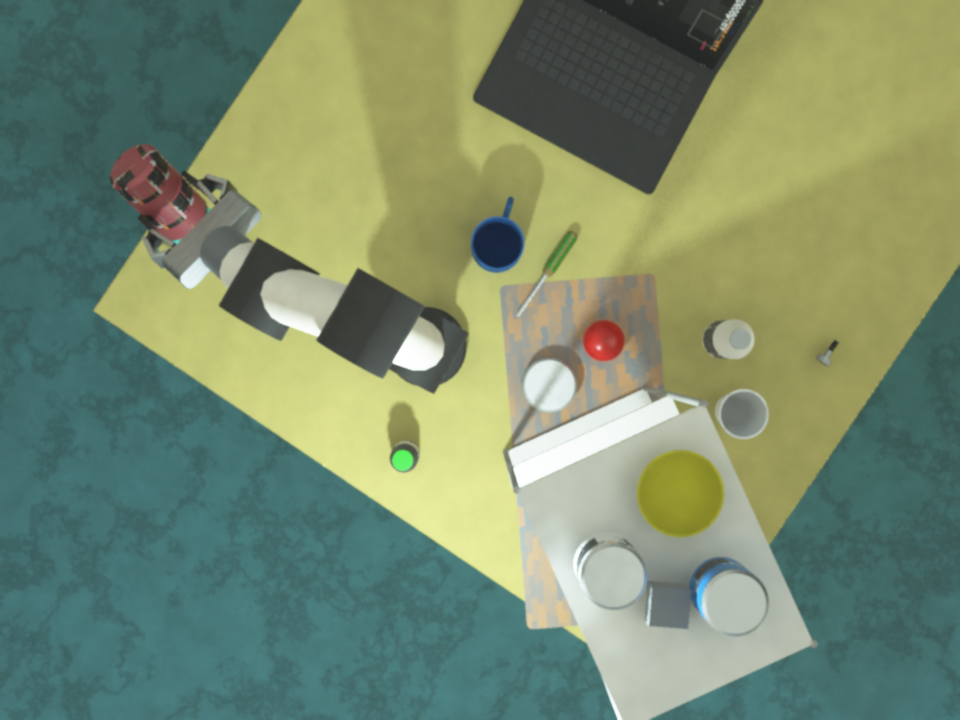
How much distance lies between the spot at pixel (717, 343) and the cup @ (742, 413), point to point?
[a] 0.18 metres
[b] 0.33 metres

[a]

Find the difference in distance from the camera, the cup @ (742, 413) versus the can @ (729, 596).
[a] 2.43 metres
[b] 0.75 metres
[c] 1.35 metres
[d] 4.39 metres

[b]

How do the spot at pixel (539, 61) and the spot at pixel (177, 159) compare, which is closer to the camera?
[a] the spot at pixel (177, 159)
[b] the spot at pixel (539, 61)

[b]

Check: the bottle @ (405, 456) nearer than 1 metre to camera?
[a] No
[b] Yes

[a]

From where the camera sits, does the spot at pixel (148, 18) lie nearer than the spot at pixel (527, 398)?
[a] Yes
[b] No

[b]

